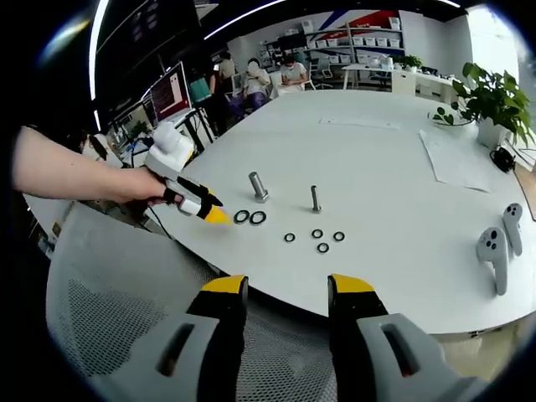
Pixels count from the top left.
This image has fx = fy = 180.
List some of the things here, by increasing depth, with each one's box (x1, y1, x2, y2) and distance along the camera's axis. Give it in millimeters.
black ring: [317, 243, 329, 254], 271 mm
metal bolt: [311, 185, 322, 214], 320 mm
metal bolt: [249, 172, 269, 203], 373 mm
white storage bin: [357, 54, 368, 65], 3509 mm

